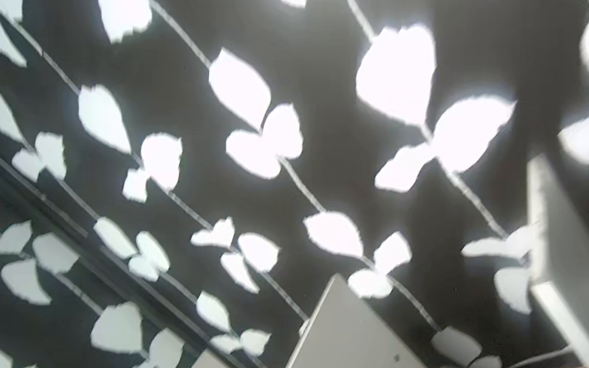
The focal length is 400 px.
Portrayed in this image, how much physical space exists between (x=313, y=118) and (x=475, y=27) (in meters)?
0.221

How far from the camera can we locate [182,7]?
1.848ft

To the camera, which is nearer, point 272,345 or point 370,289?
point 370,289

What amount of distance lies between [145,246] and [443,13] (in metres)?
0.682

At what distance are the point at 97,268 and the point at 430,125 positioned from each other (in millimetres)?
748

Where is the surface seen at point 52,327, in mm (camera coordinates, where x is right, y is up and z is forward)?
(-436, -257, 827)

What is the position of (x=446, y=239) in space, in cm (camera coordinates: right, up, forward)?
(22.1, -7.4, 54.4)

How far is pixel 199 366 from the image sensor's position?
2.079ft

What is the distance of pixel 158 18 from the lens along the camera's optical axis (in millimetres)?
587

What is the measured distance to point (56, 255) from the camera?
0.894 metres

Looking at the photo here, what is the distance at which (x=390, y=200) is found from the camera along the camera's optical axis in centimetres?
55.6

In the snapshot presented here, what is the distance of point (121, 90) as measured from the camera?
26.60 inches

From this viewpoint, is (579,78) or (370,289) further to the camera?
(370,289)

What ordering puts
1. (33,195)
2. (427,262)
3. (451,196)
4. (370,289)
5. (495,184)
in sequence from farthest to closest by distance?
(33,195) → (370,289) → (427,262) → (451,196) → (495,184)

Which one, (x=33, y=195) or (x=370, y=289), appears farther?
(x=33, y=195)

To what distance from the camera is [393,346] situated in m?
0.450

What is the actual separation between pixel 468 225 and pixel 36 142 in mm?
752

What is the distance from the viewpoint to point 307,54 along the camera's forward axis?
513 millimetres

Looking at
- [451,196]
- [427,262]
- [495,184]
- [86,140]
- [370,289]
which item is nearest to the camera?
[495,184]

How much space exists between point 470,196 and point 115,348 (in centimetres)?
75.2

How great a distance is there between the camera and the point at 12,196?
35.64 inches

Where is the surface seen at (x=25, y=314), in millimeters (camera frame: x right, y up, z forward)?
(-470, -229, 816)

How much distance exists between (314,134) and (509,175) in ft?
0.850
